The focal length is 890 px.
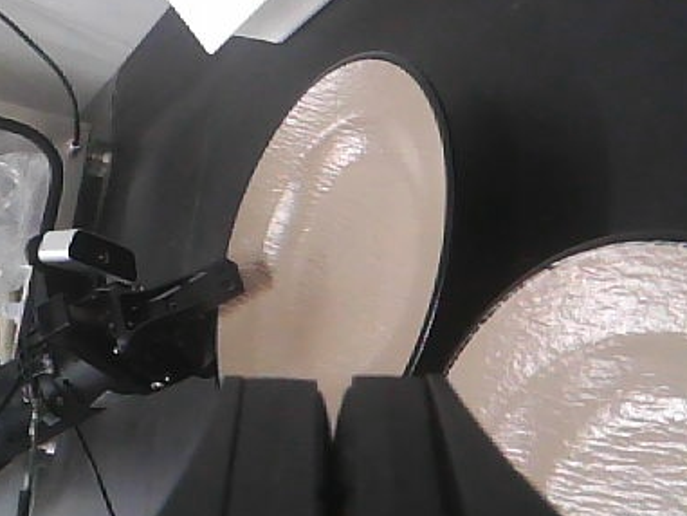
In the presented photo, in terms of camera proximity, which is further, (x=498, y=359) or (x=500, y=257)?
(x=500, y=257)

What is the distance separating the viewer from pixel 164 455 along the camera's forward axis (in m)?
0.70

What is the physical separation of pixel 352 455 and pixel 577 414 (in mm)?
217

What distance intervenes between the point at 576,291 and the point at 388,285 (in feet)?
0.48

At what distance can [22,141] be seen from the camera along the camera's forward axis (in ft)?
3.68

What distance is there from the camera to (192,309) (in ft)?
1.72

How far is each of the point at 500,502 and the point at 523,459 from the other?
0.24 meters

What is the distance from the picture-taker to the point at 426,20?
0.50 metres

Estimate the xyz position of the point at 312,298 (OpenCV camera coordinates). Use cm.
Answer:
(-1.7, 2.2, 48.6)

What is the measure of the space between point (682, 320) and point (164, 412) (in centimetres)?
53.5

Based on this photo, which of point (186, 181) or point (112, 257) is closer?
point (112, 257)

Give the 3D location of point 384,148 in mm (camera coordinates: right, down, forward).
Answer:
(20, -52, 427)

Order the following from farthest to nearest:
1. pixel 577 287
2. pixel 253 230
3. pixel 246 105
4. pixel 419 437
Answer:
pixel 246 105
pixel 253 230
pixel 577 287
pixel 419 437

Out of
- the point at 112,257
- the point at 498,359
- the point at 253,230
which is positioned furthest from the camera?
the point at 112,257

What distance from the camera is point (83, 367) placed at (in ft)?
1.75

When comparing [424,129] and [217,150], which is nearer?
[424,129]

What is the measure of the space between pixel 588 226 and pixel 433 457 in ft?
0.90

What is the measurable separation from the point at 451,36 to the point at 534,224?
14.2 centimetres

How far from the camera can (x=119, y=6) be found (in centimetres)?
101.2

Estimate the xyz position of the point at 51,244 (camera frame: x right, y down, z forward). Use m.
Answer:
(-0.181, -0.008, 0.552)

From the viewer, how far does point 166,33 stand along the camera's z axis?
1004mm

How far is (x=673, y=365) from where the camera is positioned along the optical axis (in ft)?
0.87

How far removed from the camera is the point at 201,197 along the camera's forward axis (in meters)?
0.78
